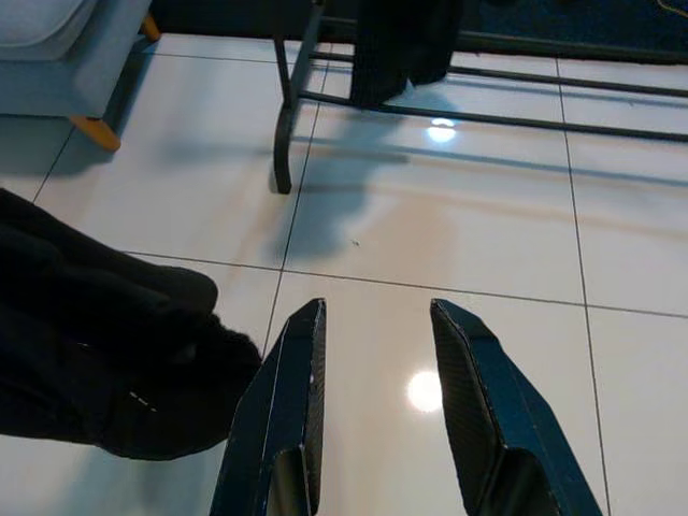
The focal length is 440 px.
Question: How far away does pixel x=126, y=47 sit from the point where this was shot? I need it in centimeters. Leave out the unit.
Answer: 91.3

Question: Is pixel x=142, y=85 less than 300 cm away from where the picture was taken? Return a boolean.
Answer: True

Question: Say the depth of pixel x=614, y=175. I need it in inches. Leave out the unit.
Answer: 36.8

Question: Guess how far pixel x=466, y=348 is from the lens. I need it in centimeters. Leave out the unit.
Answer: 8.6

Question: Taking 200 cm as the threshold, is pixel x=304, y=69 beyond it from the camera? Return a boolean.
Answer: False

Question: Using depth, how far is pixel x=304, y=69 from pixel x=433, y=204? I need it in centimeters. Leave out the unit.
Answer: 38.8

